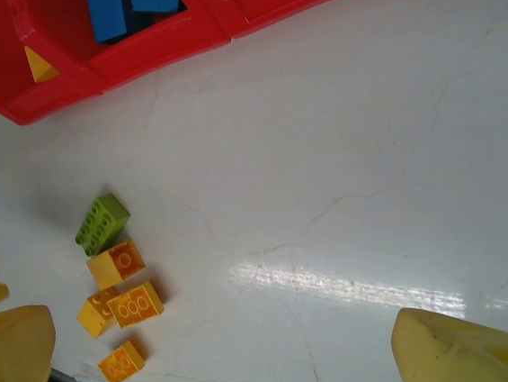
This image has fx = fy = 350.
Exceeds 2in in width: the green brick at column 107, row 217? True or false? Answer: false
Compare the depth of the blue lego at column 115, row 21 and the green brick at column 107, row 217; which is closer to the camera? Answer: the blue lego
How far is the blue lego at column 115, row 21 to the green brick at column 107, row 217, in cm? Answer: approximately 16.4cm
